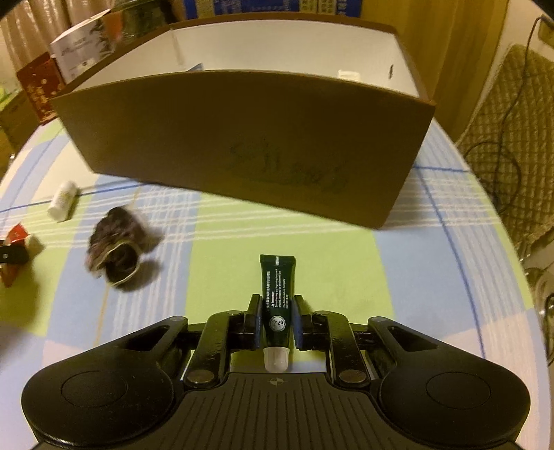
(1) Which is the more distant of the bottle near (63, 205) and the pale cap near (276, 360)? Answer in JSON.
Solution: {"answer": "bottle"}
(2) i need the depth for the spot at (368, 161)
Give it in centimeters. Answer in JSON.
Solution: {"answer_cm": 14.8}
(3) With the spot at (280, 344) as zero, what's the depth of the scrunchie near (116, 258), in centimeters? Answer in JSON.
Solution: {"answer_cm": 3.5}
(4) From this vantage point, how far off is the box near (242, 138), in centimeters? Answer in JSON.
Solution: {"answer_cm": 16.1}
(5) Given 10 centimeters, is the spot at (59, 250) nearer the camera than that? Answer in JSON.
Solution: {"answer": false}
(6) I'm trying to tell which is farther from the camera, the spot at (338, 369) or the spot at (65, 329). Answer in JSON.
Solution: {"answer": "spot at (65, 329)"}
(7) What's the range from the camera to the spot at (410, 300), in centimeters? Answer in JSON.
Solution: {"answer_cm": 16.8}
(8) Is the spot at (90, 88) less than 30 centimeters away from where the picture was taken? Answer in JSON.
Solution: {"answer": true}
